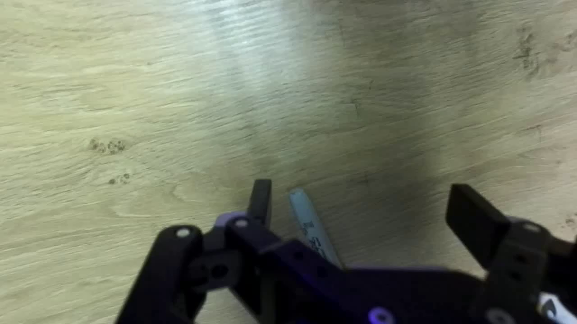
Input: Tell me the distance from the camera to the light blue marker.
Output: The light blue marker is at a depth of 268 millimeters.
